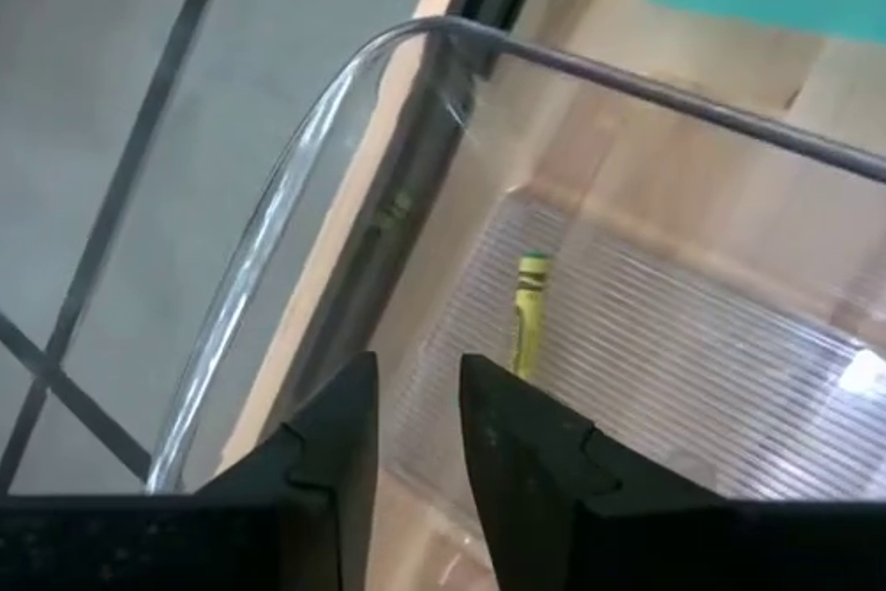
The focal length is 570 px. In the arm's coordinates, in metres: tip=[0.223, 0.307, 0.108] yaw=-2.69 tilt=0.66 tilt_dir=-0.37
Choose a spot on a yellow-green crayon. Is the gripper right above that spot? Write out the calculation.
Yellow-green crayon: pixel (526, 313)
Where the gripper would land: (539, 362)
Error right in the image ≈ -0.003 m
Error up in the image ≈ 0.018 m
Image right, in the arm's axes = (cos(yaw), sin(yaw)) = (cos(-2.69), sin(-2.69)) = (-0.900, -0.436)
Image up, in the arm's axes = (-sin(yaw), cos(yaw)) = (0.436, -0.900)
Move = error right × image right + error up × image up = -0.003 × (-0.900, -0.436) + 0.018 × (0.436, -0.900) = (0.011, -0.015) m
Goal = tip + move = (0.223, 0.307) + (0.011, -0.015) = (0.234, 0.292) m
Length of the move = √(0.011² + (-0.015)²) = 0.019 m
Lined up (within 0.02 m)? 0.019 < 0.02, so yes
